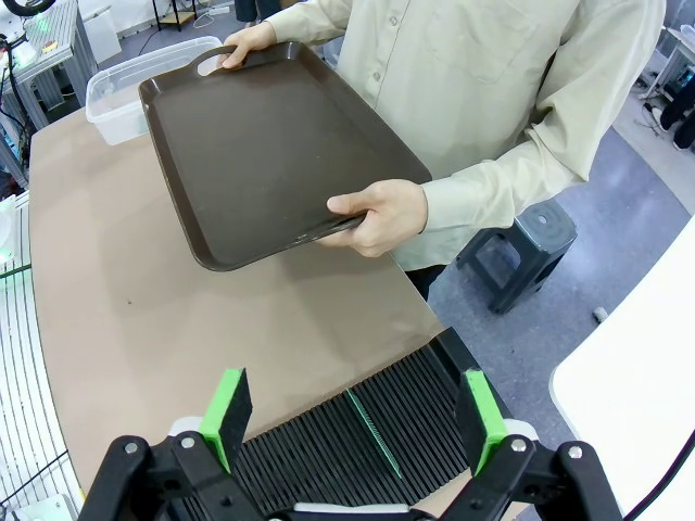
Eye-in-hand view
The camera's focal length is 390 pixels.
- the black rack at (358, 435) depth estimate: 0.47 metres.
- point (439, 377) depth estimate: 0.52 metres.
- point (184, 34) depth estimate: 2.43 metres.
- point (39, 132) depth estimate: 0.73 metres.
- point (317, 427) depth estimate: 0.48 metres.
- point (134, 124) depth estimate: 0.68 metres.
